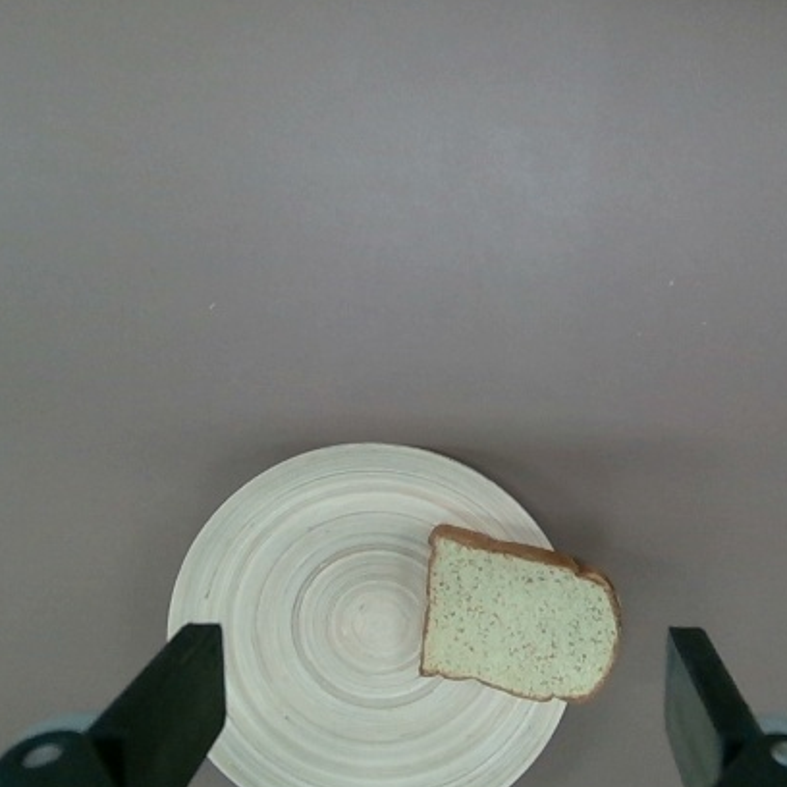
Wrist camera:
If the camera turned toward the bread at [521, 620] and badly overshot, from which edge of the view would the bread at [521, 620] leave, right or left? left
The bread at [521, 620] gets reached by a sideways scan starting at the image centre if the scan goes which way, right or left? right
